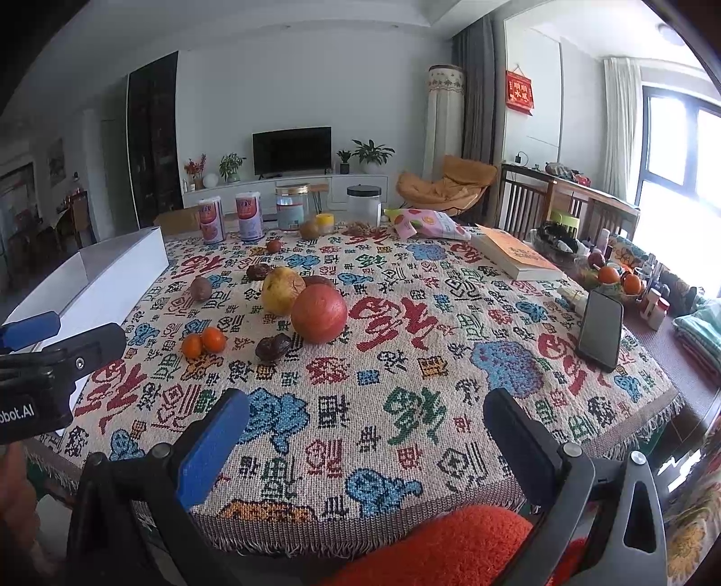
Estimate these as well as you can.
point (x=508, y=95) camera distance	1.64 m
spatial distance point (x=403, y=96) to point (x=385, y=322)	3.07 m
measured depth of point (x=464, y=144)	2.35 m
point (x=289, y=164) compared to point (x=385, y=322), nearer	point (x=385, y=322)
